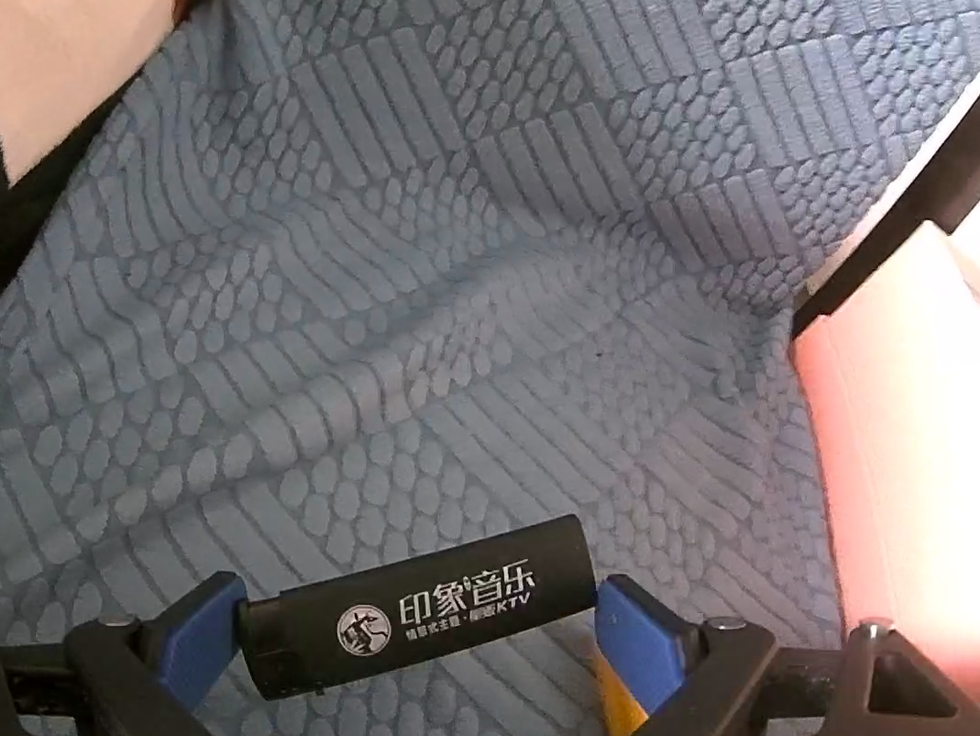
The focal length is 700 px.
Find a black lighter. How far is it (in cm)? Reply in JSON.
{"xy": [425, 607], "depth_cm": 12.9}
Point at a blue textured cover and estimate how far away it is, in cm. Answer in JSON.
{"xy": [425, 262], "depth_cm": 26.3}
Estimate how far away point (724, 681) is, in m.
0.08
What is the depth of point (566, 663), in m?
0.19
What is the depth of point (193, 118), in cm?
24.0
